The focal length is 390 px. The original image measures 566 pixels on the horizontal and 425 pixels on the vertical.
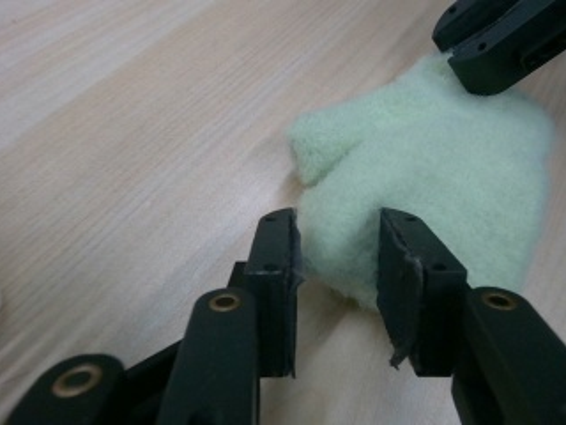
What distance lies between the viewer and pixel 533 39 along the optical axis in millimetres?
120

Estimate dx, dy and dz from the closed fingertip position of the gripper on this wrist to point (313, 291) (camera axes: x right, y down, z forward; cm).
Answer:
(-0.7, 1.7, 0.8)

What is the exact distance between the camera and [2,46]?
0.151 metres

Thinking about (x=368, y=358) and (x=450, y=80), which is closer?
(x=368, y=358)

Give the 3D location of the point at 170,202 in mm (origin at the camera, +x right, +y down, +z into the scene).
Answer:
(-37, -3, 129)

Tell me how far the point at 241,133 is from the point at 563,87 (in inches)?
5.96

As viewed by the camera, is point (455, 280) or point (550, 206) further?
point (550, 206)

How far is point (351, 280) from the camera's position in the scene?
89mm

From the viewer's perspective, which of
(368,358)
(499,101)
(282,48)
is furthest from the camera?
(282,48)

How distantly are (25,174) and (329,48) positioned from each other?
12.5cm

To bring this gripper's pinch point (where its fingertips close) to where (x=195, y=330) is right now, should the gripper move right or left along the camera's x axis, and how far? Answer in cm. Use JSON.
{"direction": "left", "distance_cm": 3.1}

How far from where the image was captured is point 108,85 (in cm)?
14.8

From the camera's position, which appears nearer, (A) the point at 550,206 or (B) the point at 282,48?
(A) the point at 550,206

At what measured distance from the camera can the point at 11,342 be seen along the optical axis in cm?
10.8

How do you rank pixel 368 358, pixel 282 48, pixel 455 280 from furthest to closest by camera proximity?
pixel 282 48
pixel 368 358
pixel 455 280

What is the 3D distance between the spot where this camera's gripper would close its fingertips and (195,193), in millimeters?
52

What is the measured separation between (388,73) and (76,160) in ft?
0.414

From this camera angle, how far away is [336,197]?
0.305 ft

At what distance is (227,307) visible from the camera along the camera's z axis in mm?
69

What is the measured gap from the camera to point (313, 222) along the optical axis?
3.66 inches

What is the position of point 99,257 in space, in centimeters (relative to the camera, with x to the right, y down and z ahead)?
(-5.5, 1.4, 12.0)

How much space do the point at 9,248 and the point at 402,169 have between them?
0.118 meters

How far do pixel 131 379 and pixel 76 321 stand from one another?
2.23 inches

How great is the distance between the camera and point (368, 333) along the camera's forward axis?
116 mm

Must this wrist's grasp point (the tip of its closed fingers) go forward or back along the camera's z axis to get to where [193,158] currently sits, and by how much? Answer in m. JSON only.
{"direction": "forward", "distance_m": 0.025}

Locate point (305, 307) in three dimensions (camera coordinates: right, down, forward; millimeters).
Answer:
(7, 29, 118)

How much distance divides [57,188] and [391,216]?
0.106 metres
